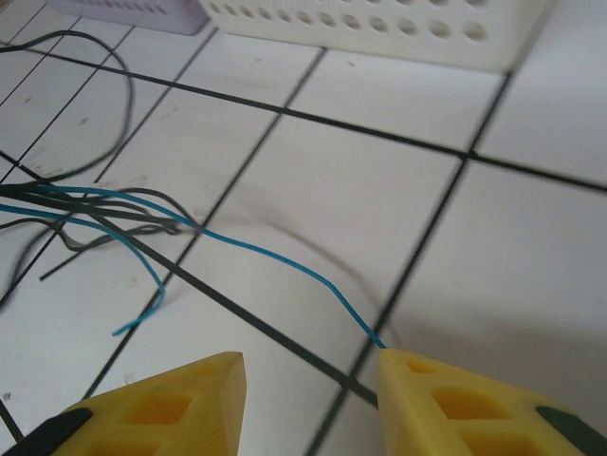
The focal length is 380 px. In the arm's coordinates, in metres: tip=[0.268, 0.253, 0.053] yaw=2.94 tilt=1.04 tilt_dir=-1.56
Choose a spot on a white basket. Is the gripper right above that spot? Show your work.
White basket: at (475, 33)
Spot straight below the gripper: (354, 392)
Gap right in the image ≈ 0.067 m
Gap up in the image ≈ 0.126 m
Image right, in the arm's axes = (cos(yaw), sin(yaw)) = (cos(2.94), sin(2.94)) = (-0.980, 0.200)
Image up, in the arm's axes = (-sin(yaw), cos(yaw)) = (-0.200, -0.980)
Move = gap right * image right + gap up * image up = 0.067 * (-0.980, 0.200) + 0.126 * (-0.200, -0.980) = (-0.091, -0.110) m
Goal = tip + move = (0.268, 0.253) + (-0.091, -0.110) = (0.177, 0.143) m
Length of the move = sqrt((-0.091)^2 + (-0.110)^2) = 0.143 m
Lined up (within 0.02 m)? 0.143 >= 0.02, so no
